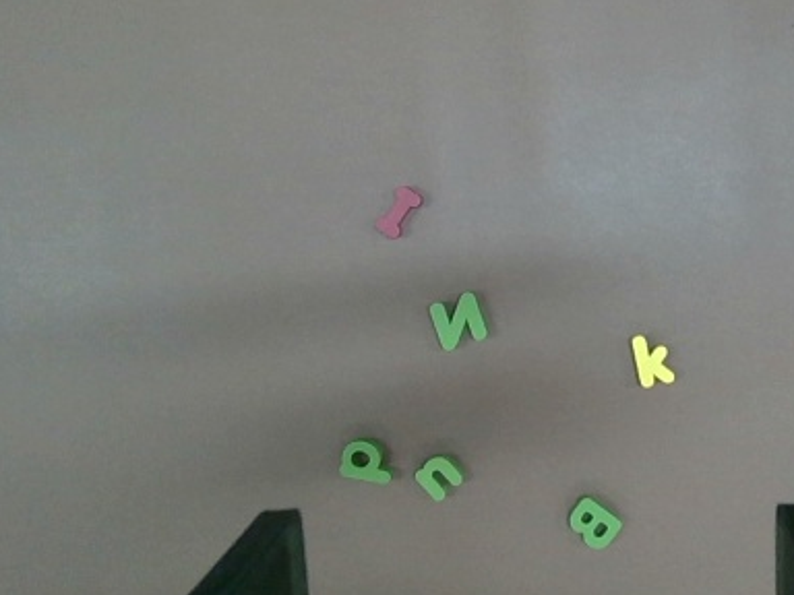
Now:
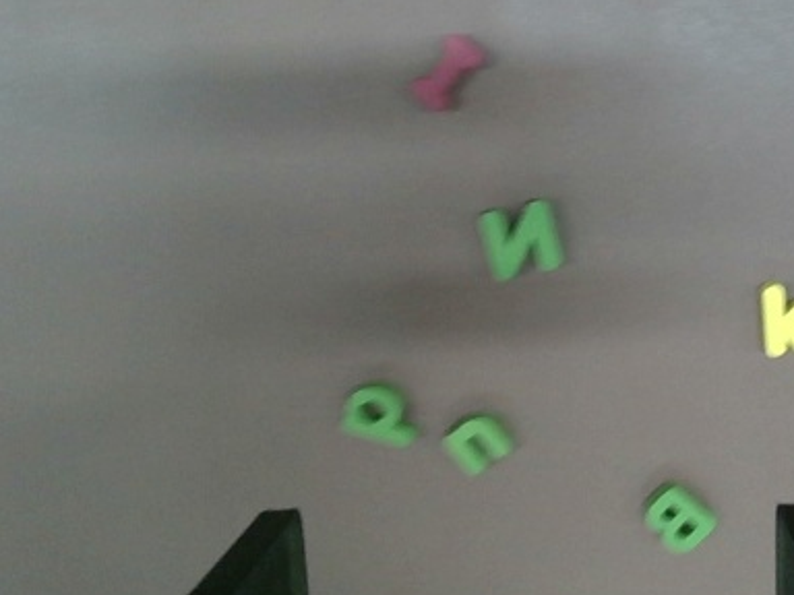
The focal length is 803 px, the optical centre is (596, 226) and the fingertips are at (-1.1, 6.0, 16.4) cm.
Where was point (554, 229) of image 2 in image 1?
[481, 311]
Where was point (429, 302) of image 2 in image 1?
[397, 373]
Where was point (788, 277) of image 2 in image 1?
[648, 330]
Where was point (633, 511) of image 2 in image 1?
[559, 519]
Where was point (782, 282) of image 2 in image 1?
[644, 333]
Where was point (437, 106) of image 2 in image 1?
[394, 235]
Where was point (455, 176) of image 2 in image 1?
[410, 281]
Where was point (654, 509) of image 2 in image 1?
[574, 515]
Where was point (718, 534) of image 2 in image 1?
[625, 532]
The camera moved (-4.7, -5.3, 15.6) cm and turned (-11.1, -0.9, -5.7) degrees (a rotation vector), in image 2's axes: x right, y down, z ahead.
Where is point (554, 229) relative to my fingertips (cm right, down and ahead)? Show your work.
Same point in image 1: (481, 311)
Lens distortion: small
With the camera's turn undone = (481, 311) rotated by (11.1, 0.9, 5.7) degrees = (494, 144)
Parallax in y = 144 − 229 = -85 px
Pixels from centre = 144 − 226 = -82 px
Depth = (focal length × move down − pixels from centre × move ahead) / parallax = (803 × (-5.3) − (-82) × 15.6) / (-85) = (-4255.9 − (-1279.2)) / (-85) = -2976.7 / (-85) = 35.0 cm
Right of the camera = (x − centre x) × depth / focal length = (554 − 596) × 35.0 / 803 = -1.8 cm
Down from the camera = (y − centre y) × depth / focal length = (229 − 226) × 35.0 / 803 = 0.1 cm
Offset = (right, down, depth) − fingertips = (-1.8, 0.1, 35.0) − (-1.1, 6.0, 16.4) = (-0.7, -5.9, 18.6) cm
Would closing now pinch that exact spot? no
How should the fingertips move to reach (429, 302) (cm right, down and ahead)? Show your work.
Same point in image 1: (397, 373)
Lens distortion: small
With the camera's turn undone = (397, 373) rotated by (11.1, 0.9, 5.7) degrees = (407, 196)
Parallax in y = 196 − 302 = -106 px
Pixels from centre = 196 − 226 = -30 px
Depth = (focal length × move down − pixels from centre × move ahead) / parallax = (803 × (-5.3) − (-30) × 15.6) / (-106) = (-4255.9 − (-468)) / (-106) = -3787.9 / (-106) = 35.7 cm
Right of the camera = (x − centre x) × depth / focal length = (429 − 596) × 35.7 / 803 = -7.4 cm
Down from the camera = (y − centre y) × depth / focal length = (302 − 226) × 35.7 / 803 = 3.4 cm
Offset = (right, down, depth) − fingertips = (-7.4, 3.4, 35.7) − (-1.1, 6.0, 16.4) = (-6.3, -2.6, 19.3) cm
Would closing now pinch that exact spot? no
